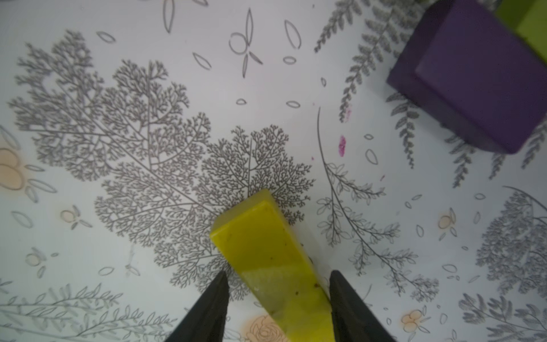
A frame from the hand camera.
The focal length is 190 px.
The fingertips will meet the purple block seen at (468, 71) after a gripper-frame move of 0.07 m to the right, 0.09 m up and 0.02 m forward.
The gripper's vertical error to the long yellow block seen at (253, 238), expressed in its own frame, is 0.03 m up.
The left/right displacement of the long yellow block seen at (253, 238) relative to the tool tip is 0.01 m to the left.
